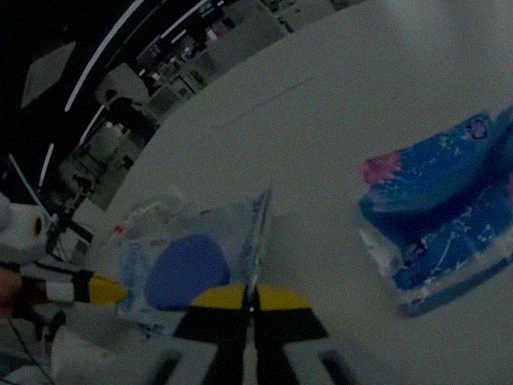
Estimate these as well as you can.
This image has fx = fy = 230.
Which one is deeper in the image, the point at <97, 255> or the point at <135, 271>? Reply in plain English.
The point at <97, 255> is further.
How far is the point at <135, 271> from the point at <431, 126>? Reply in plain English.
My estimate is 340 millimetres.
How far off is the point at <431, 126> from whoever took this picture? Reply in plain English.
It's 144 millimetres away.
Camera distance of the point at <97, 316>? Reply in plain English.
Around 268 millimetres.
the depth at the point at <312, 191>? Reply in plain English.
It's about 188 millimetres away.
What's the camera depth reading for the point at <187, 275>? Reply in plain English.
I'd estimate 179 millimetres.
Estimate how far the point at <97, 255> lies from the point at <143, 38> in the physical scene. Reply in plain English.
About 6037 millimetres apart.
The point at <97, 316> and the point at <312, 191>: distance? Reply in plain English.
Around 390 millimetres.
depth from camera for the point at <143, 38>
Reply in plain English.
It's roughly 4181 millimetres from the lens.
